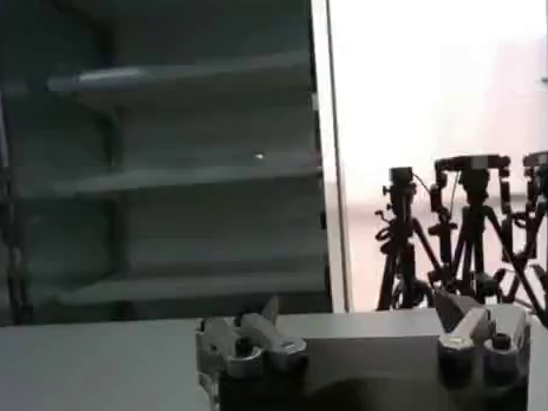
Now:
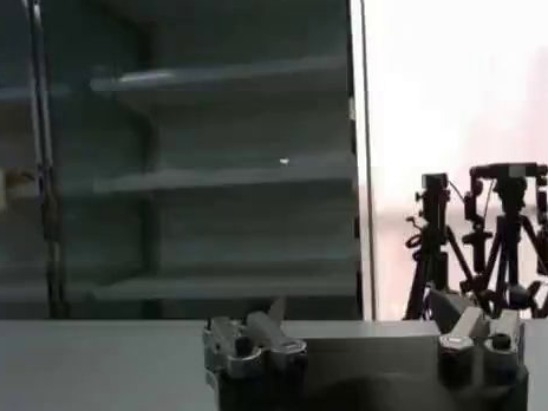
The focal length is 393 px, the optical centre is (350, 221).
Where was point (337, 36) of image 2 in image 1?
[302, 31]
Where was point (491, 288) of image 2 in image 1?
[458, 277]
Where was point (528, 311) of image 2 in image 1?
[494, 297]
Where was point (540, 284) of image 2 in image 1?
[505, 271]
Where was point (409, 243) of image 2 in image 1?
[378, 236]
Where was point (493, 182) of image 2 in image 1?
[457, 174]
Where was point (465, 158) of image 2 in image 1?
[430, 150]
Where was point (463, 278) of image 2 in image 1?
[431, 268]
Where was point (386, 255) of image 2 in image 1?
[358, 249]
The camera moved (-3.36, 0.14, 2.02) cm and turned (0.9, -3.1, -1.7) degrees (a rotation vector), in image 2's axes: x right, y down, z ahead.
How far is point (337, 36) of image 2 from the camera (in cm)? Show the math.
In image 1: (302, 31)
Lens distortion: small
Corrected for the turn = (302, 31) rotated by (-0.9, 3.1, 1.7) degrees = (329, 38)
Disparity in x = 329 - 337 = -8 px, too small to triangulate
Estimated depth ≈ 155.8 cm
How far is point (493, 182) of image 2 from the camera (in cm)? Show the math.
In image 1: (457, 174)
Lens distortion: small
Corrected for the turn = (457, 174) rotated by (-0.9, 3.1, 1.7) degrees = (481, 183)
Disparity in x = 481 - 493 = -12 px
Pixels from centre = 481 - 350 = 131 px
Depth = (focal length × move right - pixels from centre × move ahead) / disparity = (393 × (-3.36) - 131 × 2.02) / (-12) = (-1320.48 - 264.62) / (-12) = -1585.1 / (-12) = 132.1 cm
